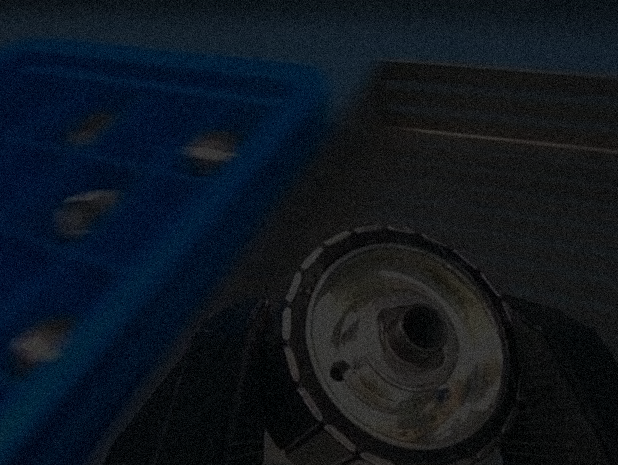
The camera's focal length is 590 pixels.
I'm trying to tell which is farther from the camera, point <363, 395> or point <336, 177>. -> Point <336, 177> is farther.
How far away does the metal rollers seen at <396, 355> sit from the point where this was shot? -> I'd estimate 8.5 cm.
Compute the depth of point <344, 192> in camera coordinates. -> 38.6 cm or so.
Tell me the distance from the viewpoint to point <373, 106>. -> 43.0 cm or so.
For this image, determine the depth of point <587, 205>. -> Maybe 34.9 cm.
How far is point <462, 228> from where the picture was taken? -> 35.6 cm, roughly.
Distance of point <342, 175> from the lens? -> Maybe 39.8 cm.
